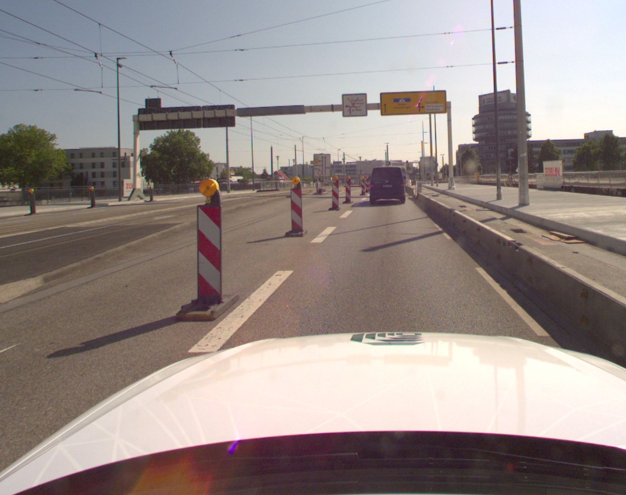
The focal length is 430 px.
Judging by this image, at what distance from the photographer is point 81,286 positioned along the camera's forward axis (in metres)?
6.83

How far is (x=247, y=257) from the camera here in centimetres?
853

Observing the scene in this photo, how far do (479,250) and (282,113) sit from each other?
3275cm

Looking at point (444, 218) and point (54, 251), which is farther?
point (444, 218)

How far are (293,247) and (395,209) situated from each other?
9.80 metres

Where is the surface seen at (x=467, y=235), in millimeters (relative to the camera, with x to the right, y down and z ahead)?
(3352, -233, 9102)

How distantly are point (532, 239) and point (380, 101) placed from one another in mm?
31826

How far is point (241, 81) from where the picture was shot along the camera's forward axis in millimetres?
17370

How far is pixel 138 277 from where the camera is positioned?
7.29m

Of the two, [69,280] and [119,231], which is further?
[119,231]

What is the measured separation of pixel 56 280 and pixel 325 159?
3187cm

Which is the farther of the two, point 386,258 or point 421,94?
point 421,94

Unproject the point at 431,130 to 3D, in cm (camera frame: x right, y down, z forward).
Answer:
(1605, -1545, 5549)

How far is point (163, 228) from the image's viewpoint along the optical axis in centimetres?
1251

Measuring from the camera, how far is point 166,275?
734cm

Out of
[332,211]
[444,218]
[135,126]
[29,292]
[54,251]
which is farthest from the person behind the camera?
[135,126]

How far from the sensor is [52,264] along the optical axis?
812 cm

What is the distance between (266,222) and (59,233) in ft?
18.0

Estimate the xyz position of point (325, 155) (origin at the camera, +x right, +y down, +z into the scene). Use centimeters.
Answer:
(118, -797, 3773)

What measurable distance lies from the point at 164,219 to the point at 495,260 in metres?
11.8

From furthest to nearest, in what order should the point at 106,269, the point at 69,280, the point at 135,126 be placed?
the point at 135,126 → the point at 106,269 → the point at 69,280

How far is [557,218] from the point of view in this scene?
440 inches

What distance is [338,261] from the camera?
7.76 m
